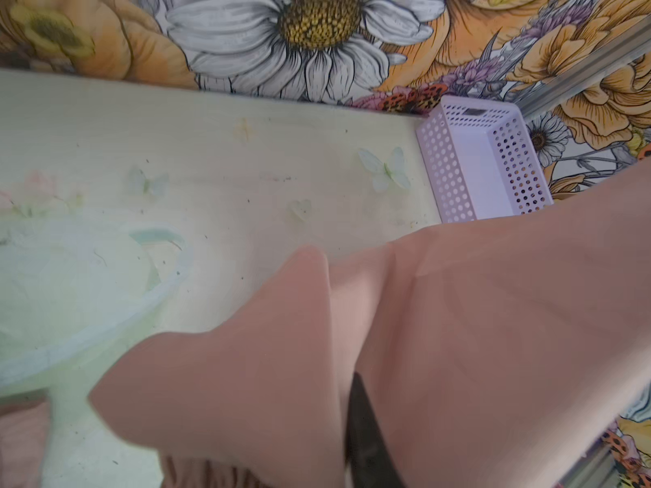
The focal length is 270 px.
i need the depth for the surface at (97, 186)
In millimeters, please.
325

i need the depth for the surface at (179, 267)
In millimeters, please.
339

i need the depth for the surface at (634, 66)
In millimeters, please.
468

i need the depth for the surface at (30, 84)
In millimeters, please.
320

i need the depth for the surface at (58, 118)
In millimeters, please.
324

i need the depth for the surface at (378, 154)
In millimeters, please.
498

